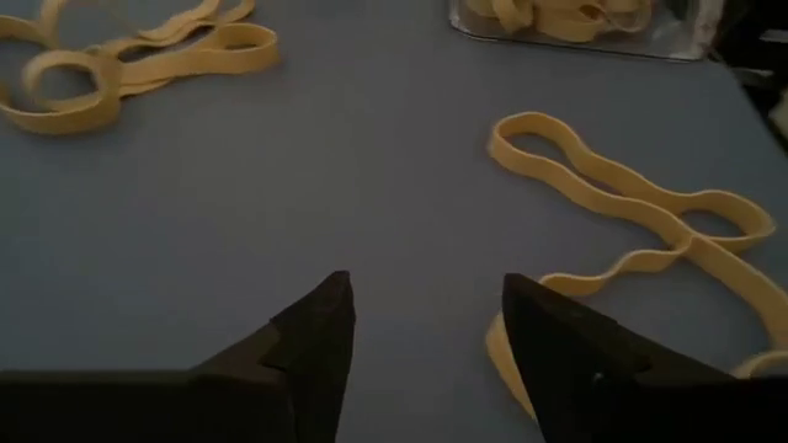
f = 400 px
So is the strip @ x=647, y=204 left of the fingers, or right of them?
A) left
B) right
B) right
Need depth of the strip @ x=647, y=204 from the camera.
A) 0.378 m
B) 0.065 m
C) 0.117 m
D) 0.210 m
D) 0.210 m
